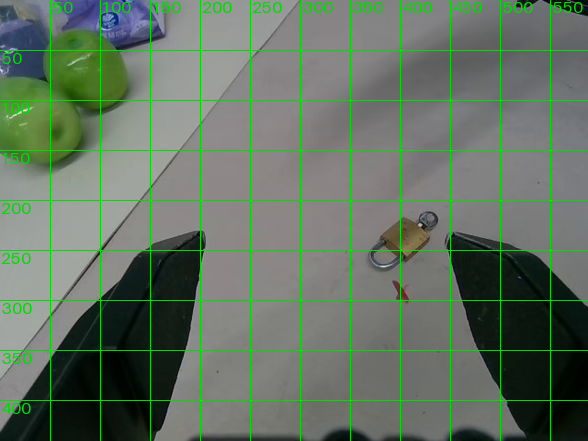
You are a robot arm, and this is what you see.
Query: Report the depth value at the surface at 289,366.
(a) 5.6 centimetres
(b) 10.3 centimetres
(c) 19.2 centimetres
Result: c
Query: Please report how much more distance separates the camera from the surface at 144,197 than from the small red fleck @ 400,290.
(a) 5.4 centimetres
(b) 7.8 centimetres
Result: b
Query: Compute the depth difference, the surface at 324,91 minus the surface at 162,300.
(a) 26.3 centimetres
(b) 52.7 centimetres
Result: a
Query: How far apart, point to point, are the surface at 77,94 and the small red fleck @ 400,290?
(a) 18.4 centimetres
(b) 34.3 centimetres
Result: b
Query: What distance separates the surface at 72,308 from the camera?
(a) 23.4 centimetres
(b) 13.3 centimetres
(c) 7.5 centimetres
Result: a
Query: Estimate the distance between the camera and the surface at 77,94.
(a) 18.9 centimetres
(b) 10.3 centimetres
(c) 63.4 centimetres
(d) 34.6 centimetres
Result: d
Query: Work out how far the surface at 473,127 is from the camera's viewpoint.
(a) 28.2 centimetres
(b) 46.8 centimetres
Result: a
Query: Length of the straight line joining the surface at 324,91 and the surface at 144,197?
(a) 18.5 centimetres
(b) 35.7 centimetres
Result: a
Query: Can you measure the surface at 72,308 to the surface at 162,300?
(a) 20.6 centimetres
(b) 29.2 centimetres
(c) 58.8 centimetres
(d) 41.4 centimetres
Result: a
